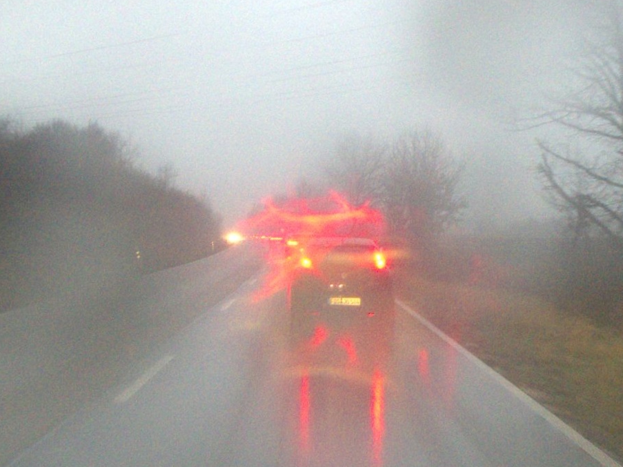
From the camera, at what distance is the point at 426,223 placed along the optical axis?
6637 centimetres

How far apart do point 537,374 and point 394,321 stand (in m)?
4.38

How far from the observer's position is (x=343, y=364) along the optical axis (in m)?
16.6

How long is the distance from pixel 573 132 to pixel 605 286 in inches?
524

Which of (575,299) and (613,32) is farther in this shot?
(613,32)

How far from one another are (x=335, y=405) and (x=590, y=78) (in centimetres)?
2140

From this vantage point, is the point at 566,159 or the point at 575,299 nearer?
the point at 575,299

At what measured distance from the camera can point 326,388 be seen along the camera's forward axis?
16.5 m

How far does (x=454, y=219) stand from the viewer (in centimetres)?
6629

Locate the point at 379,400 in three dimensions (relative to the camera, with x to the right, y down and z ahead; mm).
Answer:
(1013, 2364, 16540)

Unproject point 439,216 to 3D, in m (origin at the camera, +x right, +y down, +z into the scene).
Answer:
(7.65, -0.98, 66.27)

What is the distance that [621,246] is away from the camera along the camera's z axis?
2906 cm

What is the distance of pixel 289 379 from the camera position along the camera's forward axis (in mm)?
16479

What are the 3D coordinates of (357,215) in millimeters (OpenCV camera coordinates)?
(704, -262, 16800)

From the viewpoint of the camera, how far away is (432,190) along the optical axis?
66.3 m

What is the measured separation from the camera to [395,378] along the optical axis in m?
16.4

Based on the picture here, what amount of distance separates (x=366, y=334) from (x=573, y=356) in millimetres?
3141

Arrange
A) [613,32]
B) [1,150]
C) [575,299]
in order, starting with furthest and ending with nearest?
[1,150], [613,32], [575,299]

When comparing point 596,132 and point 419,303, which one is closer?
point 419,303

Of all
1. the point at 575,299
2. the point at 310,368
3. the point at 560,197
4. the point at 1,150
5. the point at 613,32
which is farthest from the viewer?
the point at 1,150

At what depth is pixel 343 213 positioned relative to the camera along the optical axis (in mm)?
16611

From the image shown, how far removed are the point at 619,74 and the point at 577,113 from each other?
6.23 ft

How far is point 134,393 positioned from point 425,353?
6701 mm
